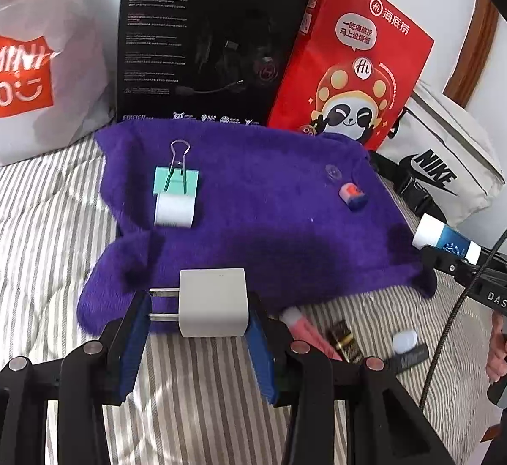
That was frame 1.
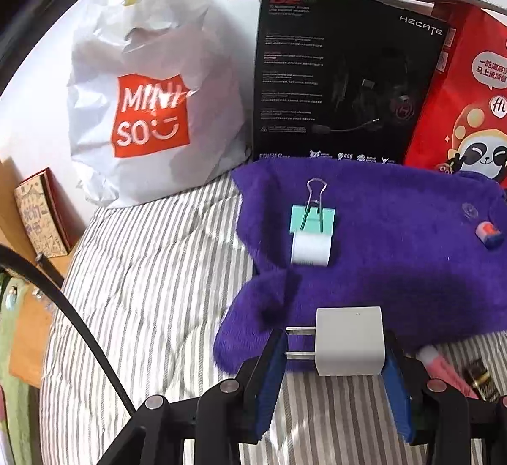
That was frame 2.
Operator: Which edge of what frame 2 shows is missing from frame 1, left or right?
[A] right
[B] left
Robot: [B] left
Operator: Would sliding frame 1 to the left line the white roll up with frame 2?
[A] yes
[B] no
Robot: [B] no
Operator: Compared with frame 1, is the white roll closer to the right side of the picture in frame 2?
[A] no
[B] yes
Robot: [B] yes
